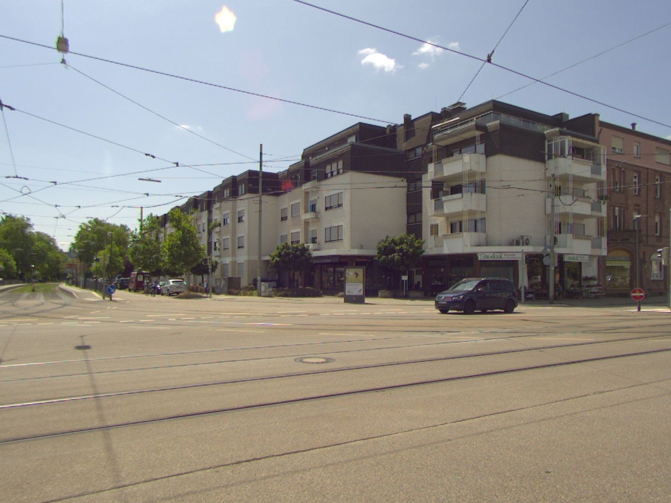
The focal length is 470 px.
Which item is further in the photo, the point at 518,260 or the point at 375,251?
the point at 375,251

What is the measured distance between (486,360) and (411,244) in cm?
2711

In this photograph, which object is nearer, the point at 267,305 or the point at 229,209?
the point at 267,305

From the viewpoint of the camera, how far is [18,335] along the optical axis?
33.2 feet

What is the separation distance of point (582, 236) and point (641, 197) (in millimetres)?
13308

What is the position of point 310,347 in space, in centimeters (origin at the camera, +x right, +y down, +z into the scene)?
(-51, 186, 943)

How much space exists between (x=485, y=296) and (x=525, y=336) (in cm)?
1044

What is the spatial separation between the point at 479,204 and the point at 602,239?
445 inches

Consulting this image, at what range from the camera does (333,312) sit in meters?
18.5

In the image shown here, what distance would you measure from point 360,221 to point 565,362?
3237cm

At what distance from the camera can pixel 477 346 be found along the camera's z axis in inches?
397

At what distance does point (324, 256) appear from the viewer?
131 ft

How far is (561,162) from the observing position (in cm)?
3630

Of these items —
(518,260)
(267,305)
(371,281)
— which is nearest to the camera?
(267,305)

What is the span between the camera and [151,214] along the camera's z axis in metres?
55.3

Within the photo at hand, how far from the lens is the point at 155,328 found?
39.5 feet

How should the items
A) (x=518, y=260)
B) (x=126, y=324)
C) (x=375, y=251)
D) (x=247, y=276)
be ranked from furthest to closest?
(x=247, y=276), (x=375, y=251), (x=518, y=260), (x=126, y=324)

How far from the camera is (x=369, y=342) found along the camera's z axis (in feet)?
34.1

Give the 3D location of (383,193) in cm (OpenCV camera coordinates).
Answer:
(412, -487, 4183)

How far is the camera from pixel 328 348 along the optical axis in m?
9.39

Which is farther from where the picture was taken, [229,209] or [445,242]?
[229,209]

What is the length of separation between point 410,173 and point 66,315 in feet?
106

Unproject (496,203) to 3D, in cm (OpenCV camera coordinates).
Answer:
(1149, -325, 3473)
